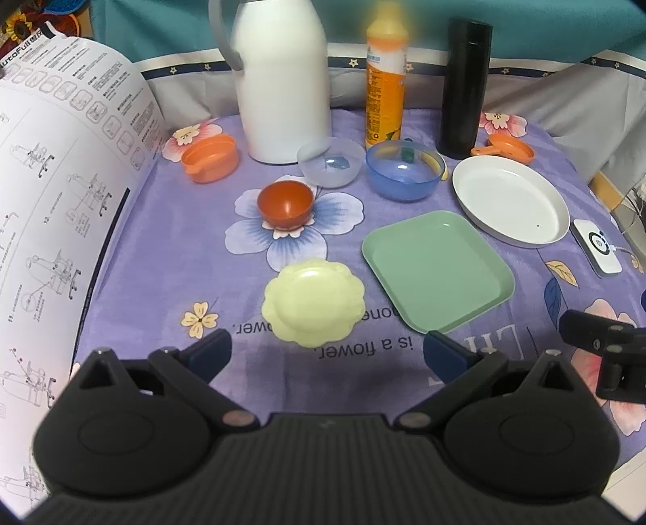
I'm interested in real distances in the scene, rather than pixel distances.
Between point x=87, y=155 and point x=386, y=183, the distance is 44.5 centimeters.
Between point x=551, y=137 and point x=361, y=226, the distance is 54.1 centimeters.
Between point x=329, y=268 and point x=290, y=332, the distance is 8.0 centimeters.
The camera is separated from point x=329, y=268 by 31.1 centimeters.
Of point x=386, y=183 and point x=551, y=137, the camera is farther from point x=551, y=137.
